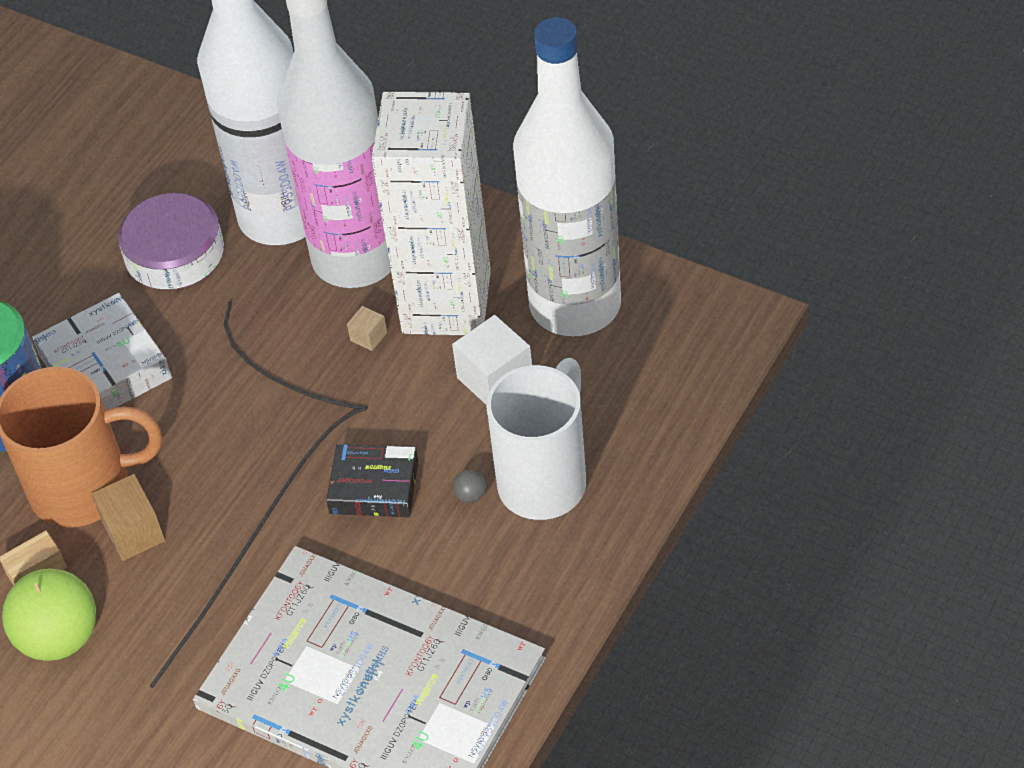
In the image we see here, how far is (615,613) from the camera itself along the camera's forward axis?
5.323ft

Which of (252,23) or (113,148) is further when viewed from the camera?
(113,148)

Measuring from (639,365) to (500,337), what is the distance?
11.7cm

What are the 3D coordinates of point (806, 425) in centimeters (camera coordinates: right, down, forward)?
(37.0, 5.2, 275.6)

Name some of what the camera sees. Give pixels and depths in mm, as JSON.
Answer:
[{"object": "block", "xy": [367, 328], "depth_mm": 1776}]

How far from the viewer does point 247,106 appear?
173.5 centimetres

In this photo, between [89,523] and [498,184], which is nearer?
[89,523]

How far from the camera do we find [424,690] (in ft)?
5.178

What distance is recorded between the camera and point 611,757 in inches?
98.15

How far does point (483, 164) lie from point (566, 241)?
1391 mm

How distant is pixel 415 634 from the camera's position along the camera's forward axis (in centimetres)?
160.7

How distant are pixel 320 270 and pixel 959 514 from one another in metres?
1.114

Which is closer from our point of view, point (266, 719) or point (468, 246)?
point (266, 719)

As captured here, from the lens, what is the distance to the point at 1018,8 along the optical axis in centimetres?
318.1

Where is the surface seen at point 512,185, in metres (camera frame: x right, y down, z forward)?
(0.001, -0.275, 3.039)

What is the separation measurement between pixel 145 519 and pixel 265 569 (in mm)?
98

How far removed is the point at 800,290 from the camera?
2.889 meters

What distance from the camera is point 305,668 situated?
5.237 feet
